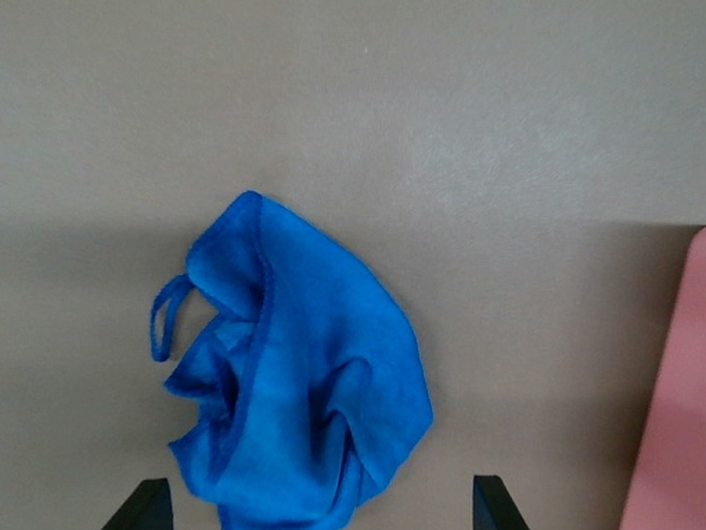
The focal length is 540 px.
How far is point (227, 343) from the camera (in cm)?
23.0
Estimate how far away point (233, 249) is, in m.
0.260
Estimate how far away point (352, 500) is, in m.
0.266
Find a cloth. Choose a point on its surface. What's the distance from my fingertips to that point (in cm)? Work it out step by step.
Where the fingertips would meet: pixel (322, 489), depth ≈ 16.4 cm
Cloth: pixel (303, 375), depth ≈ 24.8 cm
Forward = object depth - fingertip depth = 24.8 - 16.4 = 8.4 cm
Right of the fingertips ≈ -1.4 cm
Down from the fingertips ≈ -2.2 cm
Straight-line distance = √(forward² + right² + down²) = √(8.4² + (-1.4)² + (-2.2)²) = 8.8 cm
